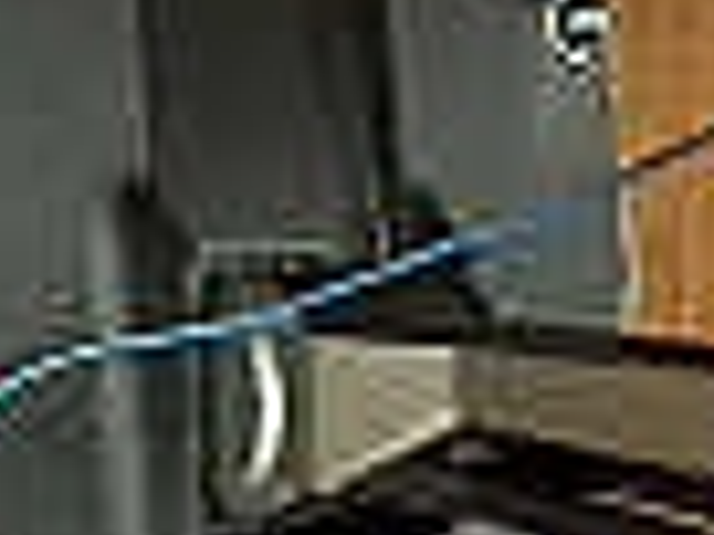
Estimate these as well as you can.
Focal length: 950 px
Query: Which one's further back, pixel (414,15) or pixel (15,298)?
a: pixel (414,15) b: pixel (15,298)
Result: a
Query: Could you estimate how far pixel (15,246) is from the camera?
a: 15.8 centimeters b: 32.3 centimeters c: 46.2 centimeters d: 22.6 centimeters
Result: c
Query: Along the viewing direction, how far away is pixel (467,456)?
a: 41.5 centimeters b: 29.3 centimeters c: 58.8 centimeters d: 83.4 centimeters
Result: a
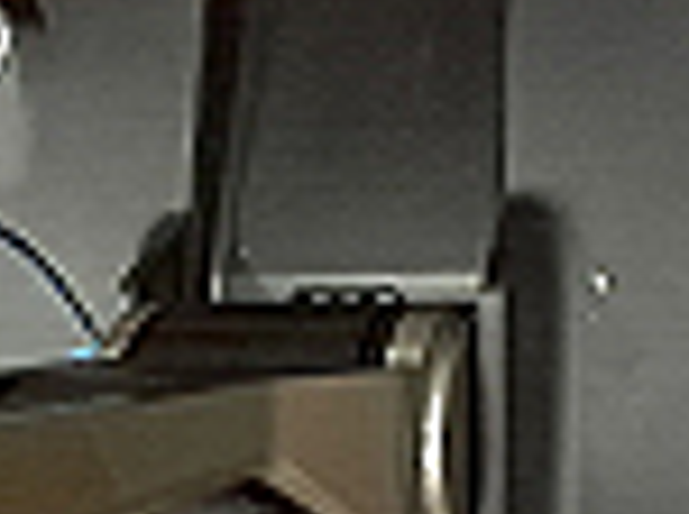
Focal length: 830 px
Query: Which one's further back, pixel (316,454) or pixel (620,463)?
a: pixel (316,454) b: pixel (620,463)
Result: b
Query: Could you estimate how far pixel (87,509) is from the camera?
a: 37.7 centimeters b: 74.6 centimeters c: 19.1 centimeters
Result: c
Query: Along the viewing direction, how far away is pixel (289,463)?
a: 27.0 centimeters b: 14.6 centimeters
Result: a
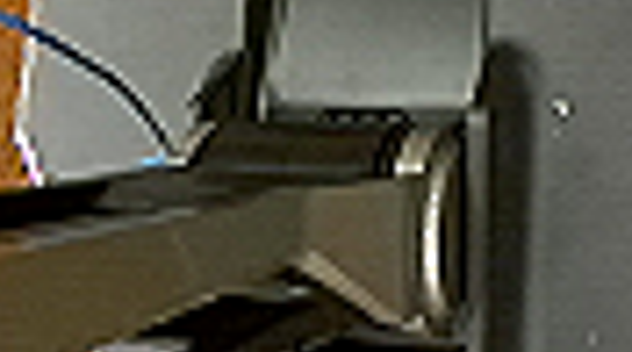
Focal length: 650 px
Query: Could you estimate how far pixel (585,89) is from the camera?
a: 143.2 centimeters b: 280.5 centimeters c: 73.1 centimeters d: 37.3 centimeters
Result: d
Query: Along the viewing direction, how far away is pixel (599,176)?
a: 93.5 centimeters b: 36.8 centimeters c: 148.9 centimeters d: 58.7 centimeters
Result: b
